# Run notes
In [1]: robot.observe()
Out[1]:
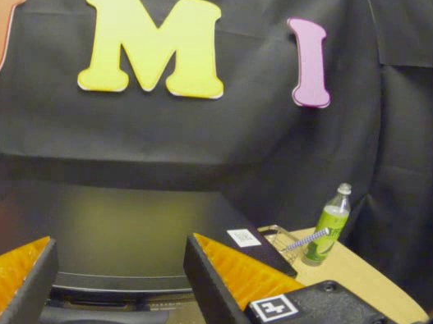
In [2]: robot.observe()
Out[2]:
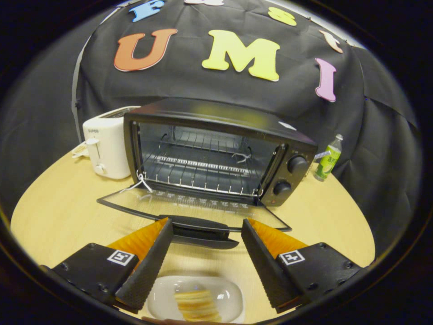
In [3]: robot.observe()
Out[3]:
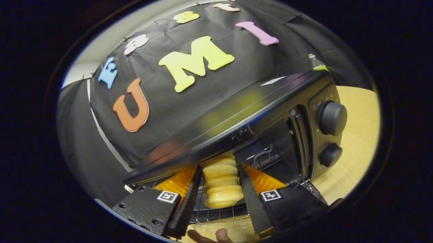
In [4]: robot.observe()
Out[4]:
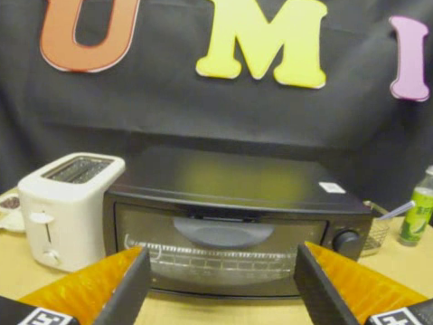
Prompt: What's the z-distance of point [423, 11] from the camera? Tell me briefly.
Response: Approximately 67.2 cm.

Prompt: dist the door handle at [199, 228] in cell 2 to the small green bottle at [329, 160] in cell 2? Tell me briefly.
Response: Around 46.8 cm.

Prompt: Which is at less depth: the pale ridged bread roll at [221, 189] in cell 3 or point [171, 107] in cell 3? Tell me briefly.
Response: the pale ridged bread roll at [221, 189] in cell 3

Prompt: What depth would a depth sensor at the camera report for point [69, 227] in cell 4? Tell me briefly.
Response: Around 34.5 cm.

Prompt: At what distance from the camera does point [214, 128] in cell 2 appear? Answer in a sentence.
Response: It's 19.5 cm away.

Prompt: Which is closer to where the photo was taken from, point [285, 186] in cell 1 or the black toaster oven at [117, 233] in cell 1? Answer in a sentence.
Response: The black toaster oven at [117, 233] in cell 1 is nearer.

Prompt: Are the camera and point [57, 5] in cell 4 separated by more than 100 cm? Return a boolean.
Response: false

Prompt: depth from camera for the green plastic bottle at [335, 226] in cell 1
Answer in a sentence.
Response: It's 48.3 cm away.

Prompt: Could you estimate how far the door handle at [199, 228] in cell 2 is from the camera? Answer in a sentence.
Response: It's about 13.9 cm away.

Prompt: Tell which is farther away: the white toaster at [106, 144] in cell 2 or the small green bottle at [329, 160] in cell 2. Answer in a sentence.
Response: I'd go with the small green bottle.

